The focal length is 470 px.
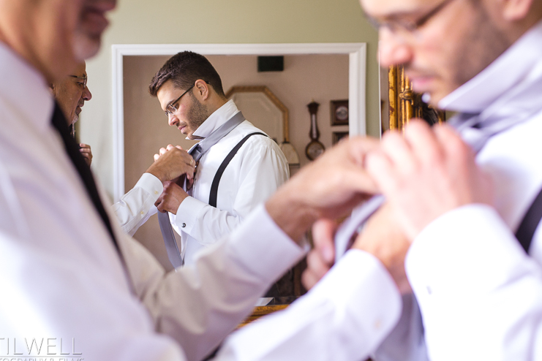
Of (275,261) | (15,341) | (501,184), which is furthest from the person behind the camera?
(275,261)

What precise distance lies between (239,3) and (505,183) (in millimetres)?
1615

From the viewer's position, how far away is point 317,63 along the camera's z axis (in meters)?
1.90

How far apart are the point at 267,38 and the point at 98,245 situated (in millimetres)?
1572

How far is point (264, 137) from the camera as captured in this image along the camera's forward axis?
1.77m

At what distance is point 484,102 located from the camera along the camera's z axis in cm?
57

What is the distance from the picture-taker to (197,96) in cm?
178

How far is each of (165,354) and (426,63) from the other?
44cm

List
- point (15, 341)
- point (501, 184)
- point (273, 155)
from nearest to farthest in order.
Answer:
point (15, 341)
point (501, 184)
point (273, 155)

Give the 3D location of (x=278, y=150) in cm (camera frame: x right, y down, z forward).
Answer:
(3, -12, 179)

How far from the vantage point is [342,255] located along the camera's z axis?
0.63 m

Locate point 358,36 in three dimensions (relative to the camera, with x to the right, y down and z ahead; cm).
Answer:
(36, -60, 196)

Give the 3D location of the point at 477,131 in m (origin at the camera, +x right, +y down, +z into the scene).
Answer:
(0.26, -0.06, 0.59)

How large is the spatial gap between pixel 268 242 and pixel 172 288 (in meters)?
0.18

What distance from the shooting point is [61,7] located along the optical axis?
0.56m

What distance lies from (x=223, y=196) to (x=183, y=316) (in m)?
1.02

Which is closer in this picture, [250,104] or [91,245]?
[91,245]

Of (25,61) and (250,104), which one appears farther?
(250,104)

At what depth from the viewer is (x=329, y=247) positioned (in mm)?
649

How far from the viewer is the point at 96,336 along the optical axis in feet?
1.38

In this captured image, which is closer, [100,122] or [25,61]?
[25,61]

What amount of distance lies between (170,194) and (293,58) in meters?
0.72

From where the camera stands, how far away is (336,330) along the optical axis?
0.48 meters
